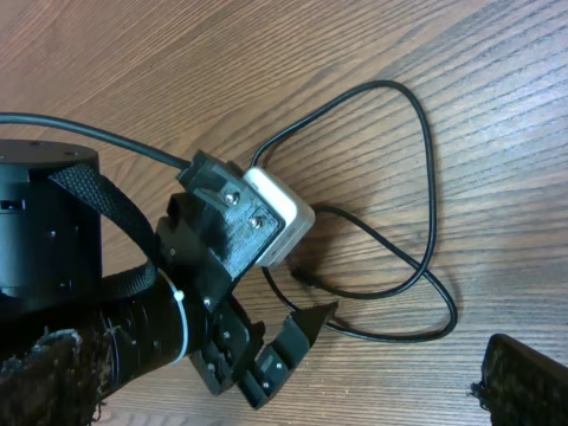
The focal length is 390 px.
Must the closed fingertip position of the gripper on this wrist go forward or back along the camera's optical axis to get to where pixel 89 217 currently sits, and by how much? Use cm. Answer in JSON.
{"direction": "forward", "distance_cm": 6.8}

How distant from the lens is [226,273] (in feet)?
0.681

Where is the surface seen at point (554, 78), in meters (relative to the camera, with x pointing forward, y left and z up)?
(0.219, -0.160, 0.080)

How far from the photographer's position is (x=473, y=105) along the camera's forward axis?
24.3 centimetres

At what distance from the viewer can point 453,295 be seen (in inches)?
10.15

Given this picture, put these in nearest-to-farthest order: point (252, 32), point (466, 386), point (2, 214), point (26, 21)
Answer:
point (2, 214), point (466, 386), point (252, 32), point (26, 21)

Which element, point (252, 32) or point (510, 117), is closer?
point (510, 117)

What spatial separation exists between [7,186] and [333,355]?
0.831 feet

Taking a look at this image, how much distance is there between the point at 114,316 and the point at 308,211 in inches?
4.34

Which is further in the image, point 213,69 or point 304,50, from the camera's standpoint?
point 213,69

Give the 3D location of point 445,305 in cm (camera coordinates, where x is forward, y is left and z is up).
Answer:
(26.1, -11.2, -6.4)

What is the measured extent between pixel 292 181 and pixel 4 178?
0.692 ft

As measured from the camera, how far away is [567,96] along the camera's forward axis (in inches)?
8.52

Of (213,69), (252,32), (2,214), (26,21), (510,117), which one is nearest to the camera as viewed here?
(2,214)

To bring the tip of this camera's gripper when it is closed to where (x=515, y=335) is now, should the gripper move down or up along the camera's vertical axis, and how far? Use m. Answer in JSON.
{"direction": "down", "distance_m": 0.044}

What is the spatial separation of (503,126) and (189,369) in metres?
0.360

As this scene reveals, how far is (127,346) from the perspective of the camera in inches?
7.35

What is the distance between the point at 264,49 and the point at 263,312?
0.229 m

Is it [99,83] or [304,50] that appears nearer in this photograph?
[304,50]

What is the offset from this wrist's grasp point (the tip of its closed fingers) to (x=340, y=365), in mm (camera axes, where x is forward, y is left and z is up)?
(213, -42, -88)

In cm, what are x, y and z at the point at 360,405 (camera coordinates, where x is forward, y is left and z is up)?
(30.0, -6.1, -15.2)

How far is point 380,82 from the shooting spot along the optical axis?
0.896 ft

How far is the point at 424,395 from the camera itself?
0.273 metres

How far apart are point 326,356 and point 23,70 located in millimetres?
551

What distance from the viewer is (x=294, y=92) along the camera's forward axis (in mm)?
314

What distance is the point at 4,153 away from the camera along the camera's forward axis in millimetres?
154

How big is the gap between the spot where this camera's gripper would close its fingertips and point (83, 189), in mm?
111
